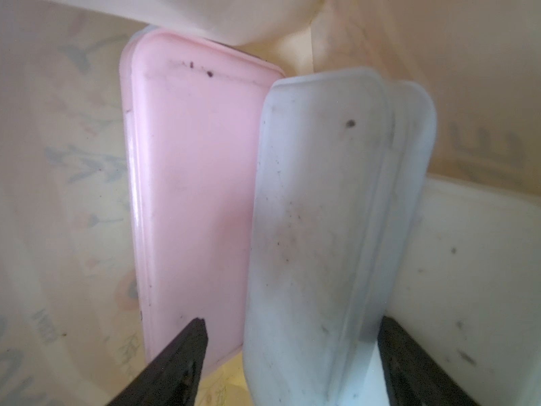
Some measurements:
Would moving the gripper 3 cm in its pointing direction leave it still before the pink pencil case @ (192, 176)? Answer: yes
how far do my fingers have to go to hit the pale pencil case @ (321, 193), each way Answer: right: 1.1 cm, up: 4.9 cm, forward: 2.2 cm
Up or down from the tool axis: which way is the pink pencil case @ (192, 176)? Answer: up
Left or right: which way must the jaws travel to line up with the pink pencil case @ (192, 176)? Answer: left
